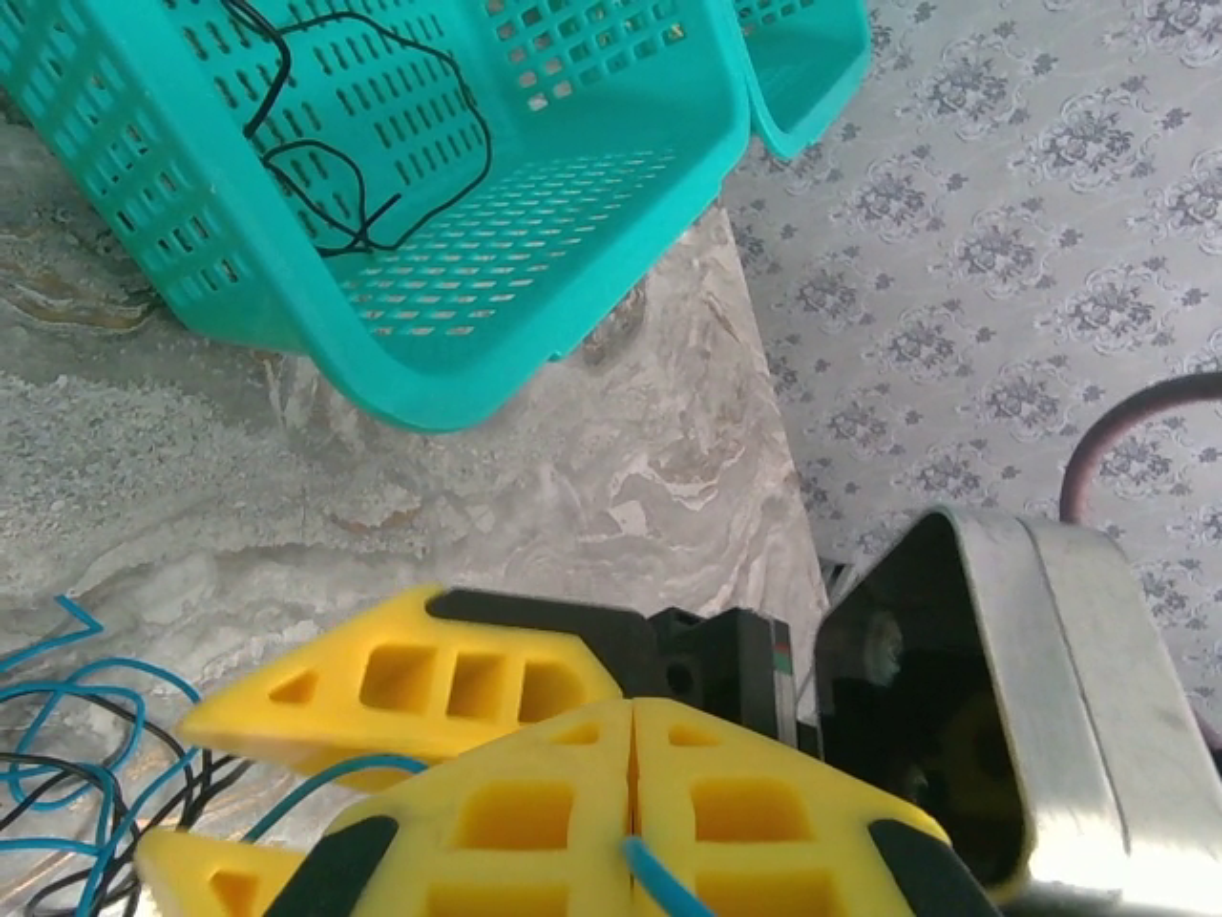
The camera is 232 millimetres above the work surface.
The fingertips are 177 millimetres off the work surface.
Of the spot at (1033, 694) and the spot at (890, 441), the spot at (890, 441) is lower.
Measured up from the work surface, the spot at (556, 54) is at 36 millimetres.
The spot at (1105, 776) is 226 millimetres above the work surface.
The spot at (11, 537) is 0 millimetres above the work surface.
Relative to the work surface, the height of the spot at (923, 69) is 133 millimetres.
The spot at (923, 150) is 124 millimetres above the work surface.
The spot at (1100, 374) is 213 millimetres above the work surface.
